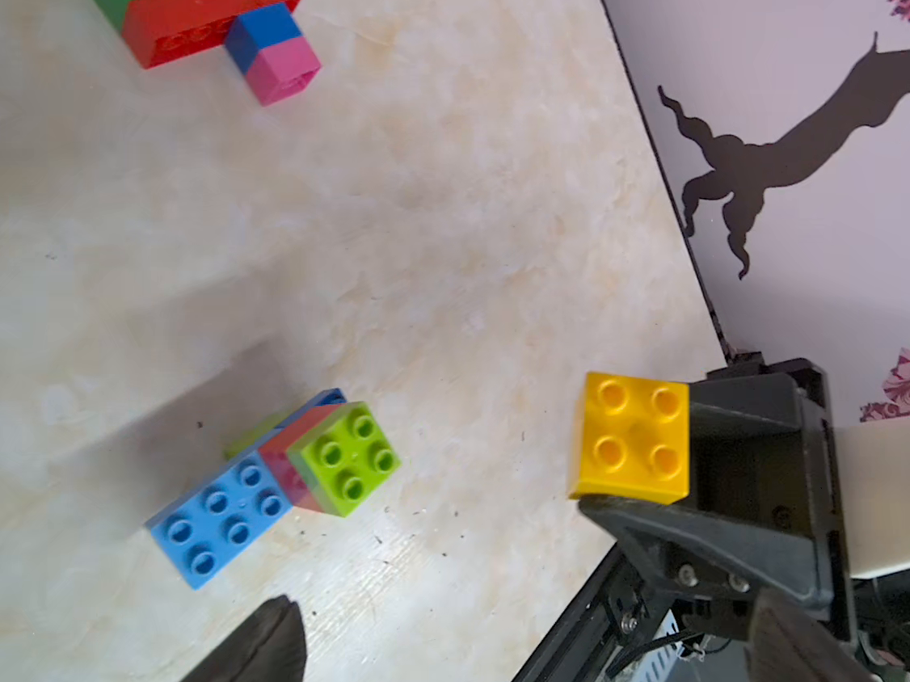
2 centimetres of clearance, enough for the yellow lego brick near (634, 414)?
no

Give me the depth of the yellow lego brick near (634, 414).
Depth: 6.4 inches.

